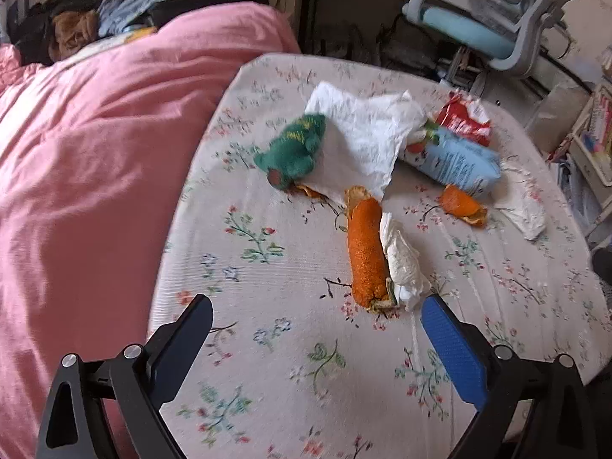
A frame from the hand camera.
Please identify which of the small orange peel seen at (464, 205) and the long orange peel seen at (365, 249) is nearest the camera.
Should be the long orange peel.
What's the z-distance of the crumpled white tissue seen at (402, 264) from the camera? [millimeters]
150 mm, roughly.
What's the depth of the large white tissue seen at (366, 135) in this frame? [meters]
About 0.196 m.
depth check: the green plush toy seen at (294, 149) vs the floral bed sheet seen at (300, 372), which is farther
the green plush toy
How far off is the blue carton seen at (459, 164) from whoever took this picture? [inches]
Looks like 8.2 in.
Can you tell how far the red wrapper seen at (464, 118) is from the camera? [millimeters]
Looks like 282 mm.
